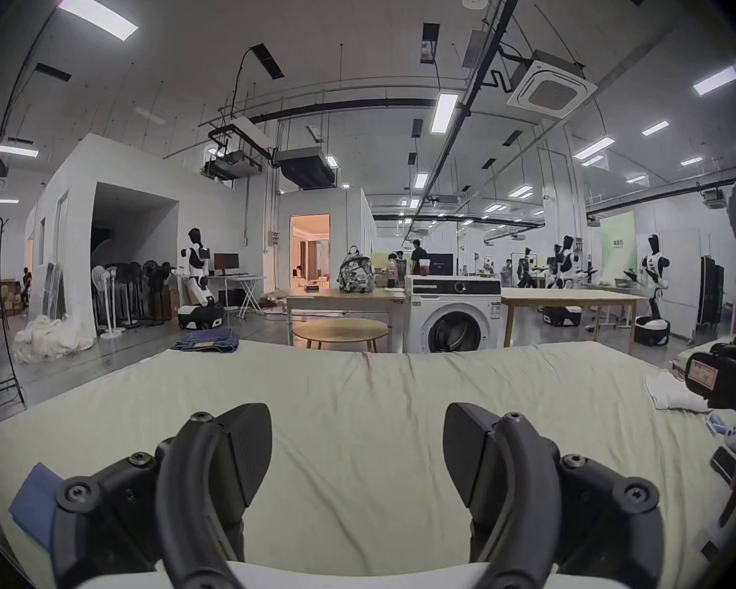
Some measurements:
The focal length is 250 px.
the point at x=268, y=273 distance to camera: 19.9 feet
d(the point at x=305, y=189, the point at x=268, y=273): 8.4 feet
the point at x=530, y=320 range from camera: 13.9 feet
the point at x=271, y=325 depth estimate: 12.4 feet
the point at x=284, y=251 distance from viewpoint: 21.3 feet
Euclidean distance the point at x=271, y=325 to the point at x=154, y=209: 12.3 feet
